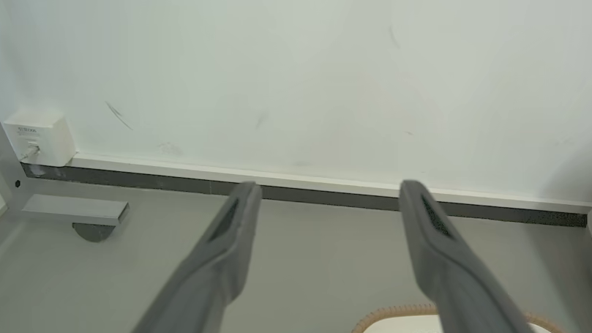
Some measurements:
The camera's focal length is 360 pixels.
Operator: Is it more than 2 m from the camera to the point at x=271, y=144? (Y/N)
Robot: N.
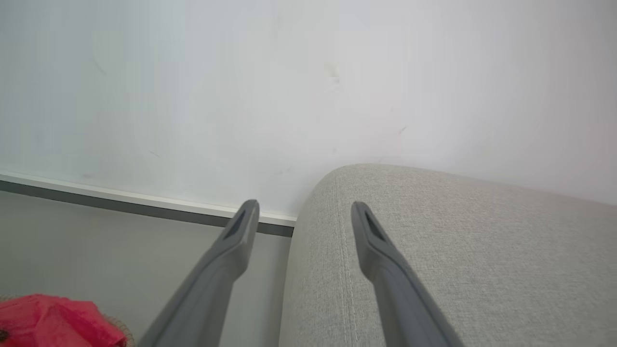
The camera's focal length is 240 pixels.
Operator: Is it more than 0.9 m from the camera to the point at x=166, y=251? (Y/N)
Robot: N.
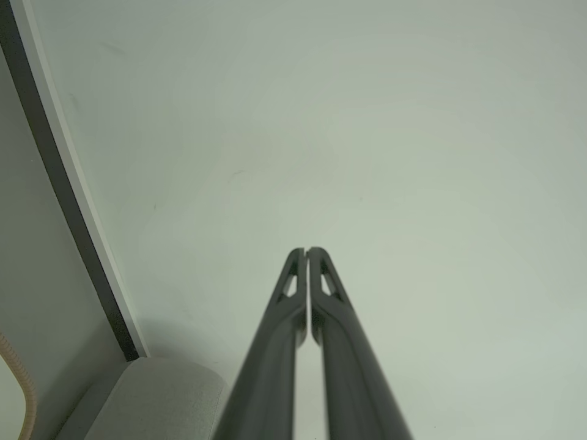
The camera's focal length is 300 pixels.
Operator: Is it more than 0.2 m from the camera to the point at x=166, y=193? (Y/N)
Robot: Y.
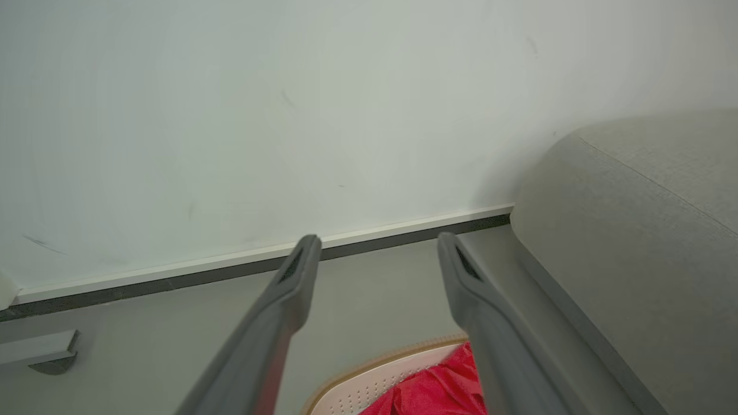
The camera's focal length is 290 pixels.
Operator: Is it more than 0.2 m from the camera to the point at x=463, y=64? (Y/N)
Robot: Y.
